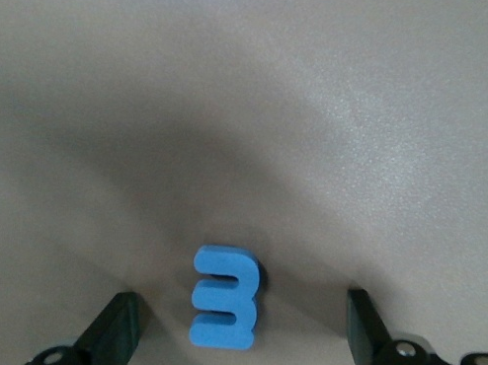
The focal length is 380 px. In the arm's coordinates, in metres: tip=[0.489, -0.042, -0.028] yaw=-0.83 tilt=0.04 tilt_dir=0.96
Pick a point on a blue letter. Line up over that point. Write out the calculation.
Blue letter: pixel (225, 298)
Spot straight below the gripper: (243, 301)
Gap right in the picture ≈ -0.004 m
Gap up in the picture ≈ 0.013 m
Picture right, in the arm's axes = (cos(yaw), sin(yaw)) = (cos(-0.83), sin(-0.83)) = (0.675, -0.738)
Picture up, in the arm's axes = (-sin(yaw), cos(yaw)) = (0.738, 0.675)
Move = gap right × picture right + gap up × picture up = -0.004 × (0.675, -0.738) + 0.013 × (0.738, 0.675) = (0.007, 0.012) m
New position = tip + move = (0.489, -0.042) + (0.007, 0.012) = (0.496, -0.030) m
Distance to move = √(0.007² + 0.012²) = 0.014 m
Lined up before the move (within 0.02 m)? 0.014 < 0.02, so yes
